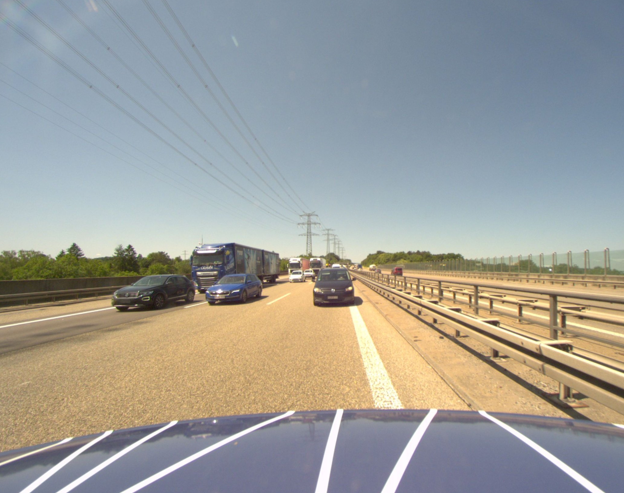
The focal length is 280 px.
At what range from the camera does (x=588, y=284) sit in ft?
77.4

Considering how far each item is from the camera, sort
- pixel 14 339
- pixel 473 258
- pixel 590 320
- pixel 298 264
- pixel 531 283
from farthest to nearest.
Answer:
1. pixel 298 264
2. pixel 473 258
3. pixel 531 283
4. pixel 14 339
5. pixel 590 320

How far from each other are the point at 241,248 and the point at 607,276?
1282 inches

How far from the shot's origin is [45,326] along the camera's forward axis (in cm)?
1037

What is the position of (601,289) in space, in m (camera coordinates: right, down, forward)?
(24.80, 3.58, 20.96)

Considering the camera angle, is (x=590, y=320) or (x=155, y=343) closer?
(x=590, y=320)

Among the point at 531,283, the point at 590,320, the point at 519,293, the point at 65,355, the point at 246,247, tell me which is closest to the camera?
the point at 590,320

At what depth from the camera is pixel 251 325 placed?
8.73 m

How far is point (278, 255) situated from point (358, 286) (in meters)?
18.3

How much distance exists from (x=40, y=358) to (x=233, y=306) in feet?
25.6

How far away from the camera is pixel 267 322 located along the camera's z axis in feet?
29.9

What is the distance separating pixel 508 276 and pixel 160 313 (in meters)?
41.8

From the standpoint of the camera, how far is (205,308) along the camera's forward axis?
13323 millimetres

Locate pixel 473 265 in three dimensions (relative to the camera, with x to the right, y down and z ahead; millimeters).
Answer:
(29592, 3330, 47551)

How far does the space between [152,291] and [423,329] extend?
37.8 ft

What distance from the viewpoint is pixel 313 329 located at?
770cm

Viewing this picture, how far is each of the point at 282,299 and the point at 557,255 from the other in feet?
102

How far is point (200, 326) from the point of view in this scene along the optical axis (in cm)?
880

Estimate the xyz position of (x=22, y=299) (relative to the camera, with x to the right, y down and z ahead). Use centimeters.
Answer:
(-1412, 270, 1505)

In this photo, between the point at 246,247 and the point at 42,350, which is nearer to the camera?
the point at 42,350

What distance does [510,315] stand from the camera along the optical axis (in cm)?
868

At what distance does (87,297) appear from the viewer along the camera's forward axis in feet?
65.0

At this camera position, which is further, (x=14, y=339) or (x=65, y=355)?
(x=14, y=339)
